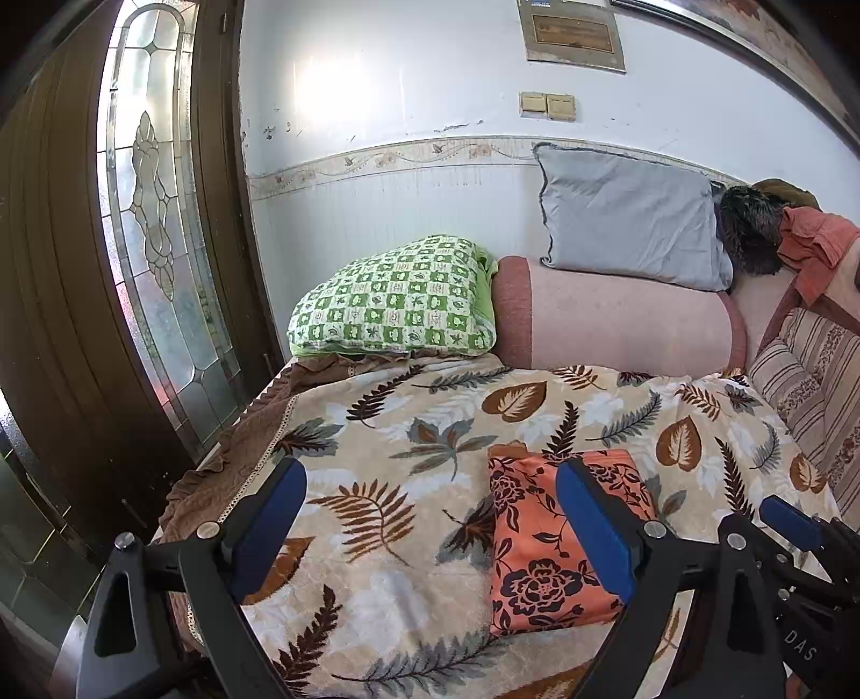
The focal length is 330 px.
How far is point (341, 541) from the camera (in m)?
0.395
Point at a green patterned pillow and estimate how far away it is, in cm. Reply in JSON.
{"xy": [422, 294], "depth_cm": 75.4}
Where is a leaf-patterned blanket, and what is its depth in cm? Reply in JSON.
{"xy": [371, 603], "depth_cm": 31.4}
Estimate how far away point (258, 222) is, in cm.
103.7
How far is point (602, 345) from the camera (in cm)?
74.6
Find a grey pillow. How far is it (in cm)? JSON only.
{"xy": [616, 214], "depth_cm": 73.0}
